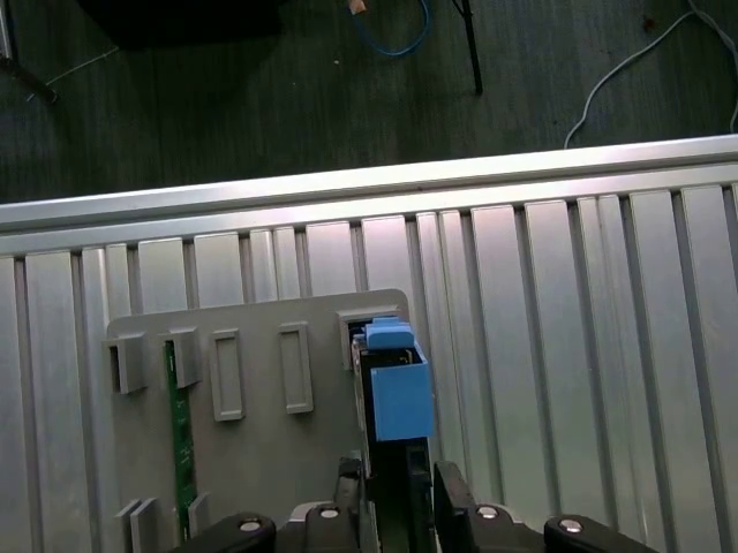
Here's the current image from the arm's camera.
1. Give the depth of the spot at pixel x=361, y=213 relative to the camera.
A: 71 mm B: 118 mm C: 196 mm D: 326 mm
D
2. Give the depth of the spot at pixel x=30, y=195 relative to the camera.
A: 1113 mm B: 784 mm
A
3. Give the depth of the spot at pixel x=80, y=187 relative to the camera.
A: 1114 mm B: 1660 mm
A
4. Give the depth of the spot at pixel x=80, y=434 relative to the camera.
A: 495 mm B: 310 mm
B
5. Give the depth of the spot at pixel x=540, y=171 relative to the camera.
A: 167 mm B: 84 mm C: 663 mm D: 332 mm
D
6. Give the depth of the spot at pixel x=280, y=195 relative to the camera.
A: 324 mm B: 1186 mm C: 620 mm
A
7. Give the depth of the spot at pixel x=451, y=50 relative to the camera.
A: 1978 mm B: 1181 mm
B
